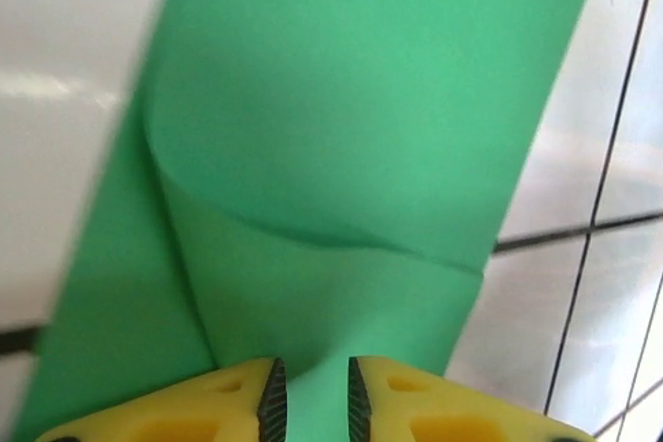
Measured along the approach axis, the fingertips are short of the creased bright-green paper sheet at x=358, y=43 by 2.2 centimeters.
Lining my fingers up with the creased bright-green paper sheet takes a sideways move of 0.7 centimeters to the right.
For the arm to point straight at the creased bright-green paper sheet, its up/down shift in the gripper's own frame is 5.3 centimeters up.
